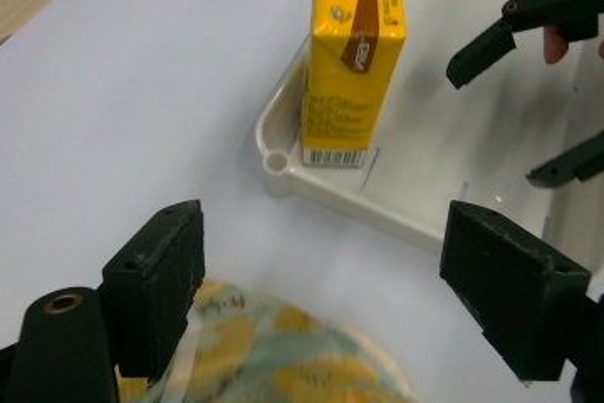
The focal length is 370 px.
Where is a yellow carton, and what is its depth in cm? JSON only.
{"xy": [358, 26], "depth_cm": 15.8}
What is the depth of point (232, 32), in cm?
30.0
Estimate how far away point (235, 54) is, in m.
0.291
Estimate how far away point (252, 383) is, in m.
0.144
